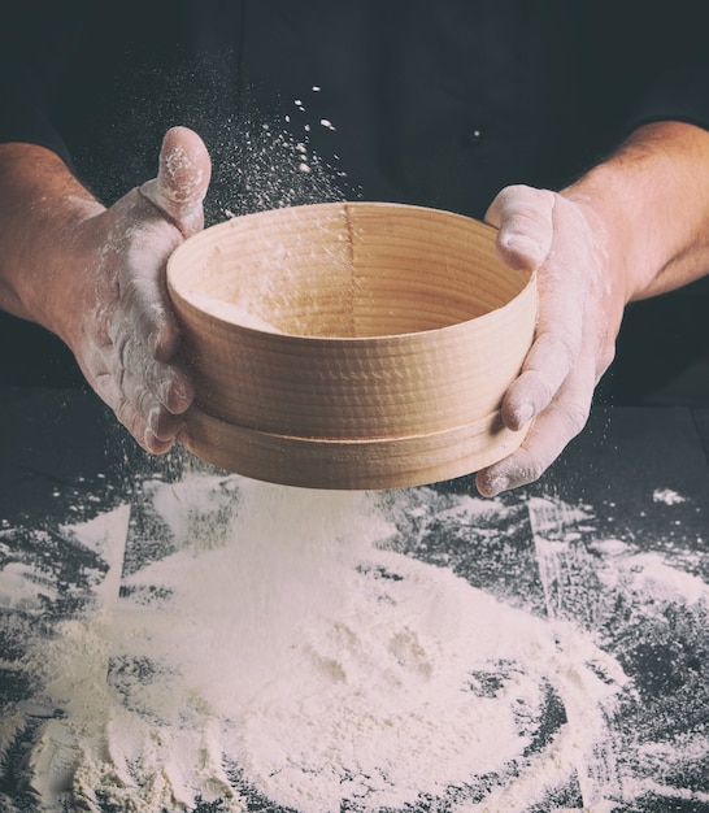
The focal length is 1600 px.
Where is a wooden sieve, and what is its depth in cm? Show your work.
Pixel: (349, 343)
Endpoints: (183, 338), (526, 351)
Size in the image = sqrt((526 - 183)^2 + (351 - 338)^2) = 343 px
Actual size: about 19.5 cm
Distance from the camera = focal length * actual size / size in the image = 1600 * 19.5 / 343 = 91.0 cm
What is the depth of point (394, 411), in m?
0.876
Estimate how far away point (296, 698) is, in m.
1.082
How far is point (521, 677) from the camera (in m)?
1.103
